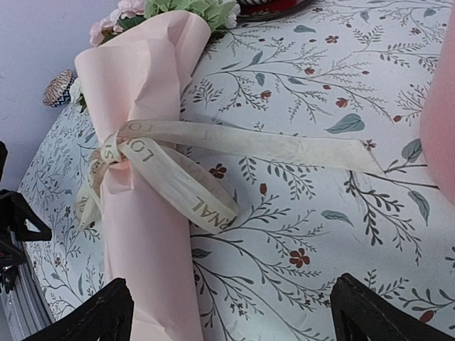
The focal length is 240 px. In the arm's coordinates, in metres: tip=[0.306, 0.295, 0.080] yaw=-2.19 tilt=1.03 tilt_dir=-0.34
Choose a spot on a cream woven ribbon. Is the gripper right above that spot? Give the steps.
Cream woven ribbon: at (193, 191)
Spot straight below the gripper: (276, 292)
Gap right in the picture ≈ -0.042 m
Gap up in the picture ≈ 0.069 m
Picture right, in the arm's axes = (cos(yaw), sin(yaw)) = (cos(-2.19), sin(-2.19)) = (-0.580, -0.814)
Picture up, in the arm's axes = (-sin(yaw), cos(yaw)) = (0.814, -0.580)
Move = gap right × picture right + gap up × picture up = -0.042 × (-0.580, -0.814) + 0.069 × (0.814, -0.580) = (0.081, -0.006) m
Target = tip + move = (0.306, 0.295) + (0.081, -0.006) = (0.387, 0.289) m
Length of the move = √(0.081² + (-0.006)²) = 0.081 m
Lined up (within 0.02 m)? 0.081 ≥ 0.02, so no
